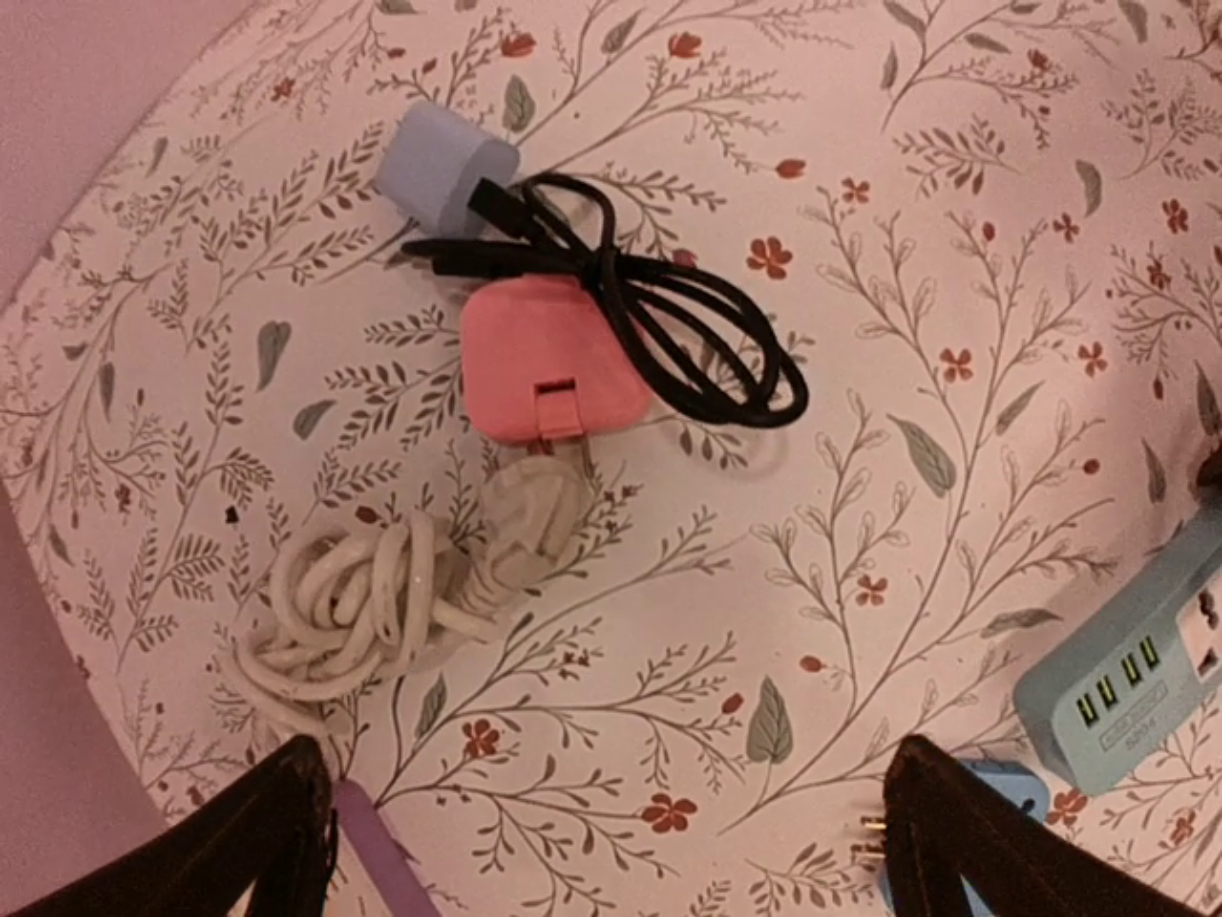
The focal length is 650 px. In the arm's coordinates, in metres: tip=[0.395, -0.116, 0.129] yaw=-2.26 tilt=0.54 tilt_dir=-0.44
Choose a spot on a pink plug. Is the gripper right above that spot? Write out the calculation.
Pink plug: pixel (545, 384)
Where the gripper would land: (662, 633)
Offset right in the picture ~ -0.039 m
Offset up in the picture ~ 0.086 m
Picture right, in the arm's axes = (cos(yaw), sin(yaw)) = (cos(-2.26), sin(-2.26)) = (-0.636, -0.772)
Picture up, in the arm's axes = (-sin(yaw), cos(yaw)) = (0.772, -0.636)
Move = offset right * picture right + offset up * picture up = -0.039 * (-0.636, -0.772) + 0.086 * (0.772, -0.636) = (0.091, -0.025) m
New position = tip + move = (0.395, -0.116) + (0.091, -0.025) = (0.486, -0.141) m
Distance to move = sqrt(0.091**2 + (-0.025)**2) = 0.094 m
Lined up (within 0.02 m)? 0.094 >= 0.02, so no
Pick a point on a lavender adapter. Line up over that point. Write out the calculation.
Lavender adapter: pixel (442, 161)
Where the gripper would land: (662, 633)
Offset right in the picture ~ -0.074 m
Offset up in the picture ~ 0.165 m
Picture right, in the arm's axes = (cos(yaw), sin(yaw)) = (cos(-2.26), sin(-2.26)) = (-0.636, -0.772)
Picture up, in the arm's axes = (-sin(yaw), cos(yaw)) = (0.772, -0.636)
Move = offset right * picture right + offset up * picture up = -0.074 * (-0.636, -0.772) + 0.165 * (0.772, -0.636) = (0.174, -0.048) m
New position = tip + move = (0.395, -0.116) + (0.174, -0.048) = (0.569, -0.164) m
Distance to move = sqrt(0.174**2 + (-0.048)**2) = 0.180 m
Already lined up (within 0.02 m)? 0.180 >= 0.02, so no
